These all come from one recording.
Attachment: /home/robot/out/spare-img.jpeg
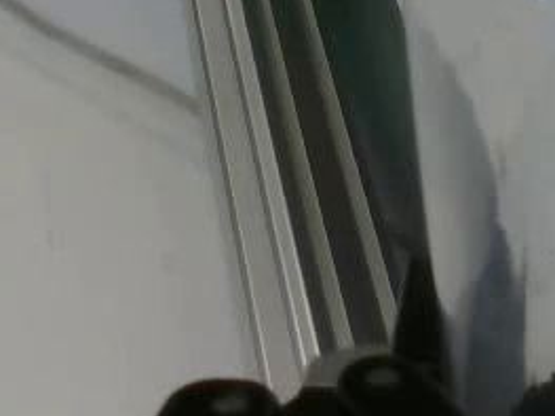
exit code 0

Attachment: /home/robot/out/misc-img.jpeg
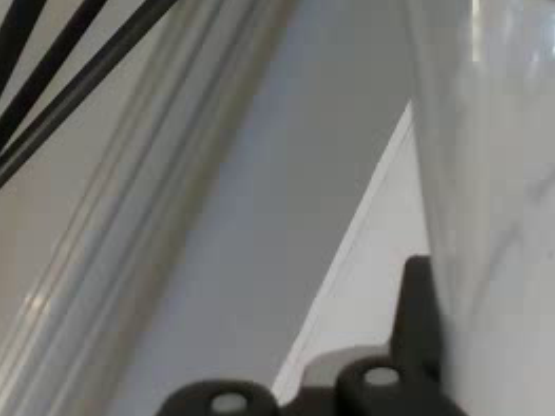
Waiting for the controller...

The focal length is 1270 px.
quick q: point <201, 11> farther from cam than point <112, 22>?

No.

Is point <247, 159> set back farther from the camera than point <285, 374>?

Yes.

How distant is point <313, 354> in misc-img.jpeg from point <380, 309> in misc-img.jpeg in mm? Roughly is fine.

73 millimetres or so.

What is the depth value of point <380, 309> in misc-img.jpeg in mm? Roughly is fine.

The depth is 887 millimetres.

